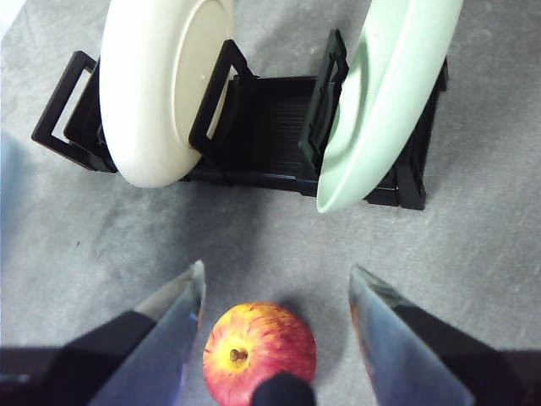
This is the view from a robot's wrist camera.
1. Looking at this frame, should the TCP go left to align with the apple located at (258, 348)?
Yes
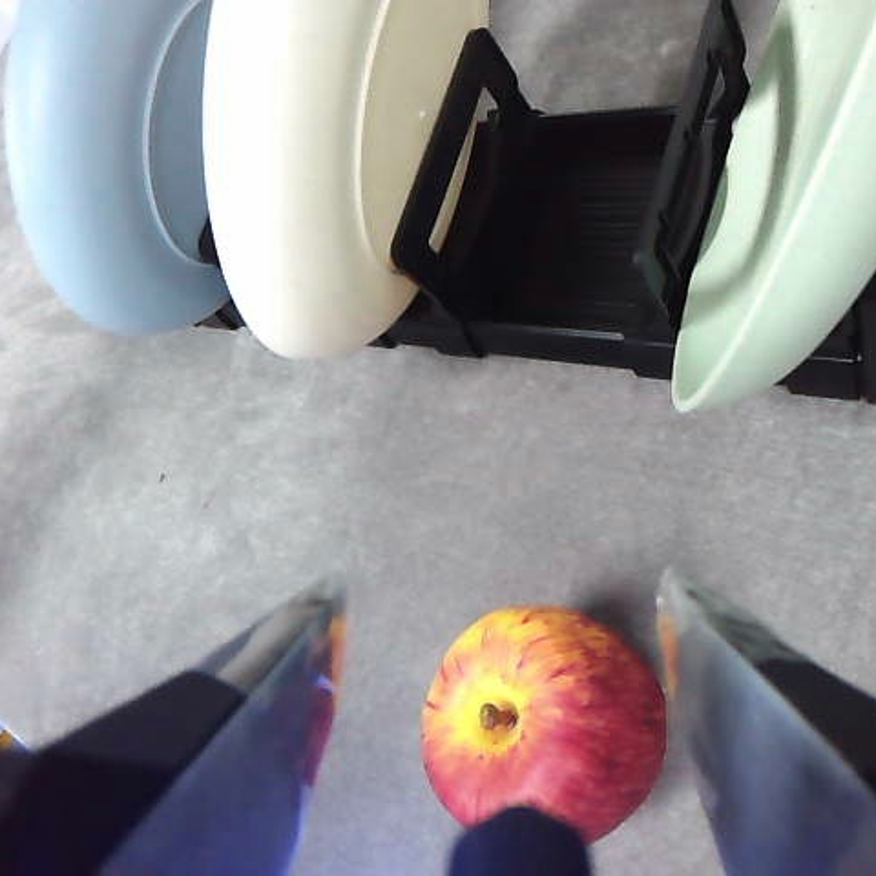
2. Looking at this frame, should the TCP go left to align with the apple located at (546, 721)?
No
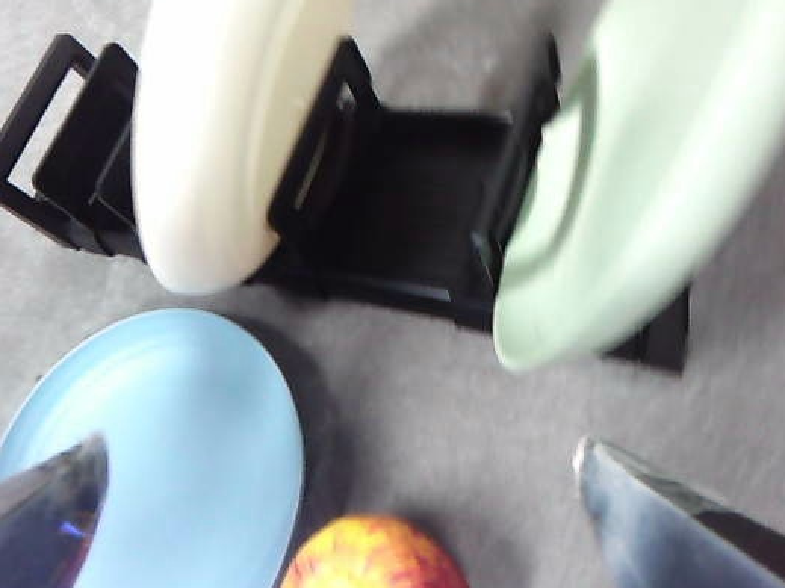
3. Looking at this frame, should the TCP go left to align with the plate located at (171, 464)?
Yes
